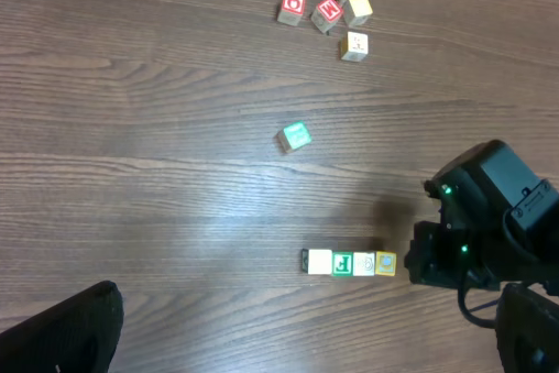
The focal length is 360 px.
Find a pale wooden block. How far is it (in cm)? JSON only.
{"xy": [354, 42], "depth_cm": 50.4}
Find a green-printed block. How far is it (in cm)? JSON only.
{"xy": [342, 258], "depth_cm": 45.7}
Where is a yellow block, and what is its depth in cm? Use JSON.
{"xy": [386, 259], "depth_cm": 47.4}
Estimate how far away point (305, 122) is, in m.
0.499
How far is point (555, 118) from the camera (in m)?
0.644
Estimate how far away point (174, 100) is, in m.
0.452
